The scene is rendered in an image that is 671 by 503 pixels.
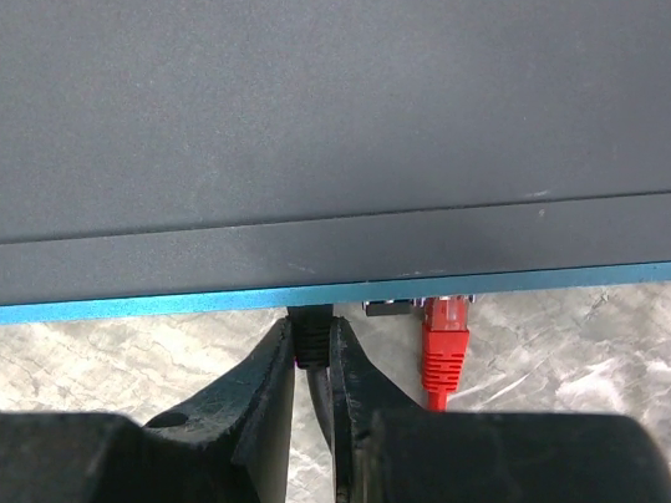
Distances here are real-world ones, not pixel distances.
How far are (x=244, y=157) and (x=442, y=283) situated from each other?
0.172ft

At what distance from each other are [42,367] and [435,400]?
0.449 feet

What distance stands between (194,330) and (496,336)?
0.331 ft

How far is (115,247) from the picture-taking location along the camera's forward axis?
11.4 centimetres

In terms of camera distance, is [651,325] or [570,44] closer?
[570,44]

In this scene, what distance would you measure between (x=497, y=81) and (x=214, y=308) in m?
0.080

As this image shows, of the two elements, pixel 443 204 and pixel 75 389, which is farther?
pixel 75 389

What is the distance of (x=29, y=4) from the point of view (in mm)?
102

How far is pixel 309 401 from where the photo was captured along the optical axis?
0.556ft

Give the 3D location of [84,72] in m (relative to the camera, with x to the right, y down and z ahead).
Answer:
(-0.054, -0.038, 0.105)

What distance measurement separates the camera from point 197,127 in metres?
0.106

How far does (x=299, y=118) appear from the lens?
0.341 ft

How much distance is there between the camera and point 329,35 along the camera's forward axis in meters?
0.099

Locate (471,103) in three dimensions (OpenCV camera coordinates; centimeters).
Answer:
(2.8, -3.0, 10.2)

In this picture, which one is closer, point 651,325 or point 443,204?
point 443,204

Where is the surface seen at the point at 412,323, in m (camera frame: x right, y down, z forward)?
(0.025, 0.024, 0.161)

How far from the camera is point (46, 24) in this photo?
0.103m

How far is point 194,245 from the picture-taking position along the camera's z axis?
11.2 centimetres

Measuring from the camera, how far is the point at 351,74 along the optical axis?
0.331ft

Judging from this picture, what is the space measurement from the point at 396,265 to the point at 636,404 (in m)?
0.117
